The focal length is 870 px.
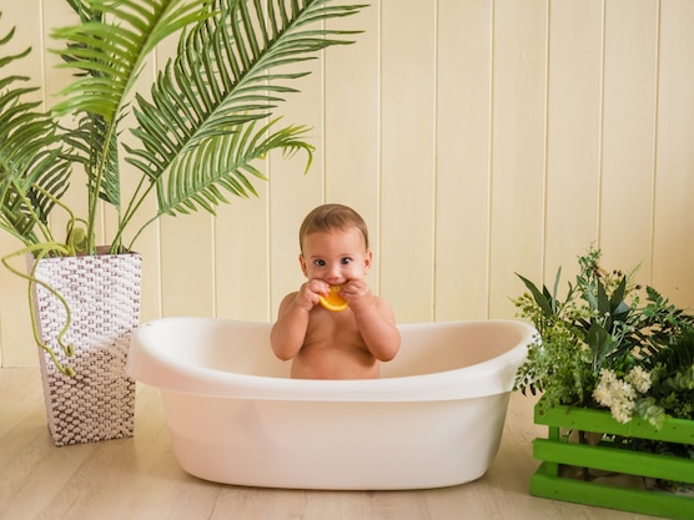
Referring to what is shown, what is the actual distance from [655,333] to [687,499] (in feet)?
1.13

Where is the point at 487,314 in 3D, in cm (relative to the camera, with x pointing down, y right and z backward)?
(16, 40, -248)

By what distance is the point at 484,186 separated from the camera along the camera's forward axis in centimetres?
244

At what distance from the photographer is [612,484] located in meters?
1.59

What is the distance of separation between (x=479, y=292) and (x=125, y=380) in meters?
1.05

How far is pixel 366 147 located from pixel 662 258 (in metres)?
0.88

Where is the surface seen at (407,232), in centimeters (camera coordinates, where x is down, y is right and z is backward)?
(-8, 17, -245)

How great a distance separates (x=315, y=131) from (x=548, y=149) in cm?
65

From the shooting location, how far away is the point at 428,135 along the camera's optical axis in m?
2.42

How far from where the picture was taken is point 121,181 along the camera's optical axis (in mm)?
2456

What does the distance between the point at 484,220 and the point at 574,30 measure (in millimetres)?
570

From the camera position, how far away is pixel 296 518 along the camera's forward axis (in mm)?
1485

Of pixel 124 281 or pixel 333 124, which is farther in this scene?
pixel 333 124

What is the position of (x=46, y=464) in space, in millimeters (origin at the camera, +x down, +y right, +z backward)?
(413, -605, -1751)

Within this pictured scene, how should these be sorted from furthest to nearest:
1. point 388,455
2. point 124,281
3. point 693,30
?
point 693,30 → point 124,281 → point 388,455

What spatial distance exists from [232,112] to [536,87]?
0.89 m

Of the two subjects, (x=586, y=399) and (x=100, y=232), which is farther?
(x=100, y=232)

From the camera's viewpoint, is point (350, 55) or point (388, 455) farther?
point (350, 55)

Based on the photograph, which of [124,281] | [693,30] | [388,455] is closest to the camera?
[388,455]

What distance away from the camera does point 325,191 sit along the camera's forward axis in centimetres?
244

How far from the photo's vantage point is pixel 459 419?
1.56 meters

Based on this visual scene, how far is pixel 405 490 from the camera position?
161 centimetres

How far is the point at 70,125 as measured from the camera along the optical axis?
2417 mm
